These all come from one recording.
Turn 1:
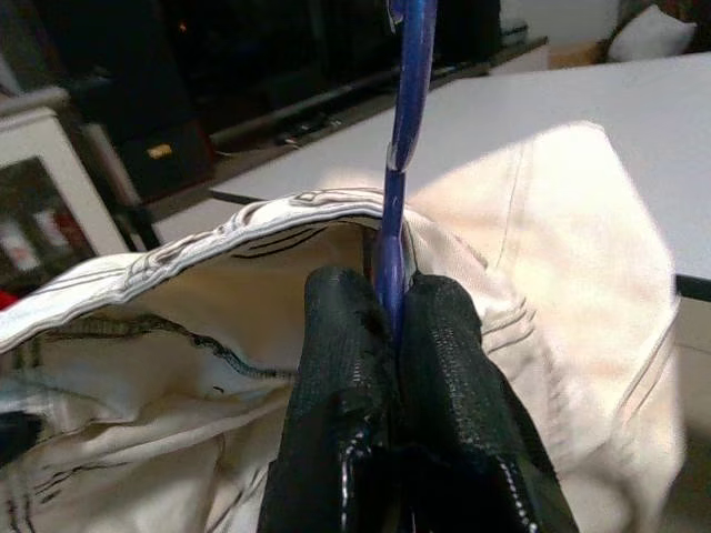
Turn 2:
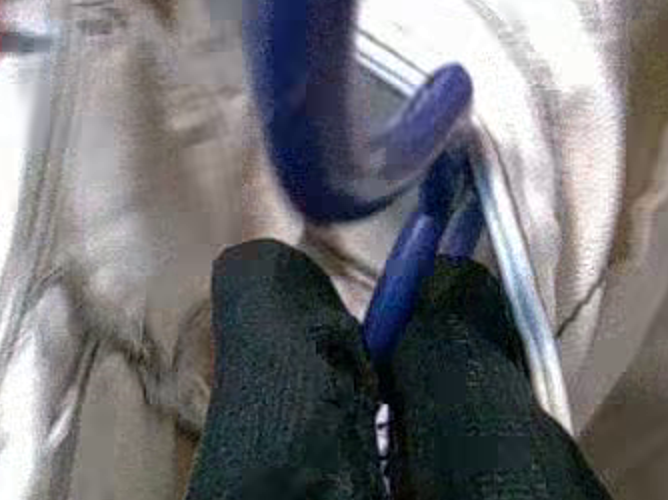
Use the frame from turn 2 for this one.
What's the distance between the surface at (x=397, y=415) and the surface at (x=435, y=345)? From the surface at (x=397, y=415) to the surface at (x=435, y=345) it is 0.7cm.
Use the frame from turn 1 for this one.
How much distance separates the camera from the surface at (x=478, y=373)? In camera coordinates, the surface at (x=478, y=373) has a depth of 6.5cm.
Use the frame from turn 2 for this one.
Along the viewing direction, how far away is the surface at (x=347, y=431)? The camera depth at the surface at (x=347, y=431) is 6.6cm.
